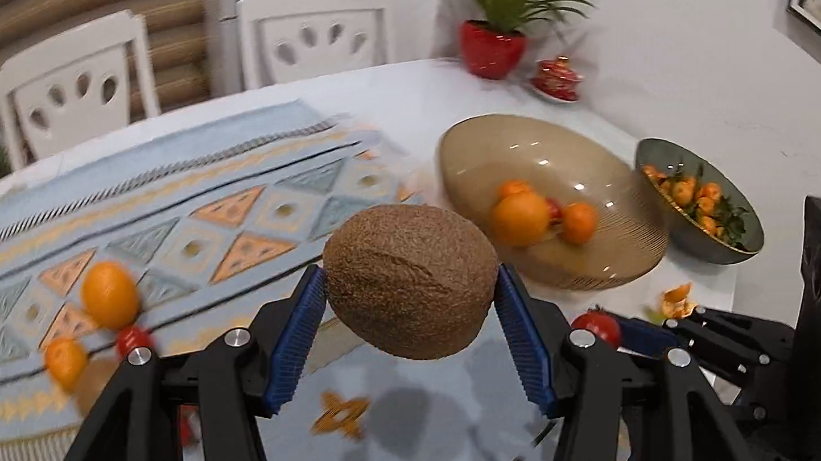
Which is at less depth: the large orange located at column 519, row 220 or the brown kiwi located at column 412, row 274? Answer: brown kiwi
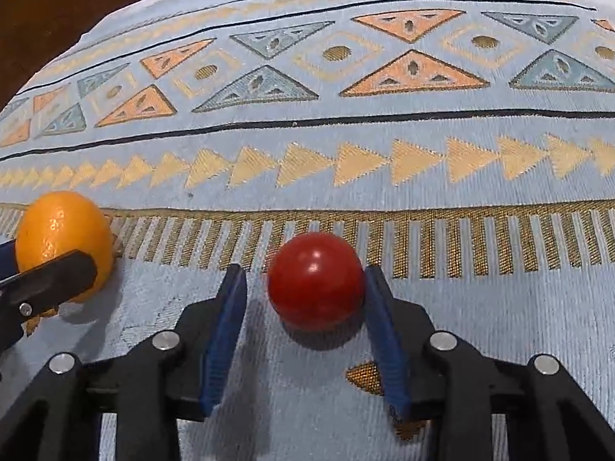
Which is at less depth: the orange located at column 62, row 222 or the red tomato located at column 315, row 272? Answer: red tomato
